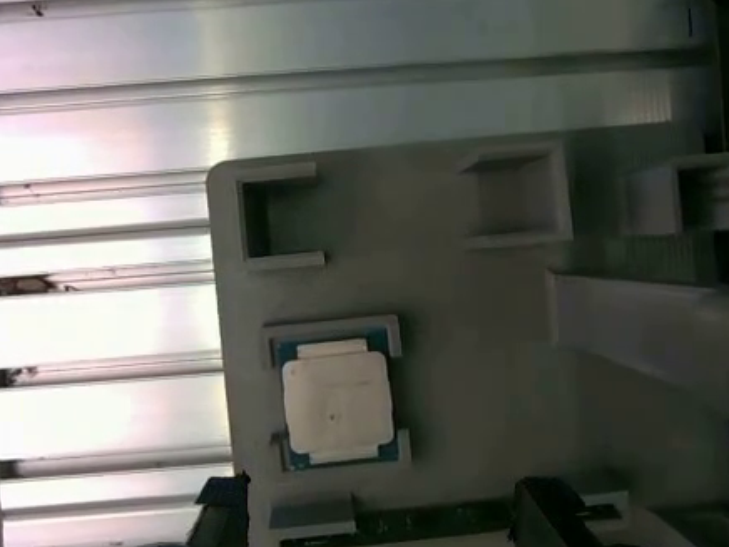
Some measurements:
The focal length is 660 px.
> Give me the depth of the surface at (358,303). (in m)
0.284 metres
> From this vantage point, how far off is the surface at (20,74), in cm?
27.7 centimetres
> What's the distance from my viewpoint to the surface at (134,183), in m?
0.284 metres
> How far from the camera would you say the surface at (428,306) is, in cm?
28.6 centimetres
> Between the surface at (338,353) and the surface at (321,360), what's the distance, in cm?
0.7 centimetres
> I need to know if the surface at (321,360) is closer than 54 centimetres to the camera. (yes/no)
Yes
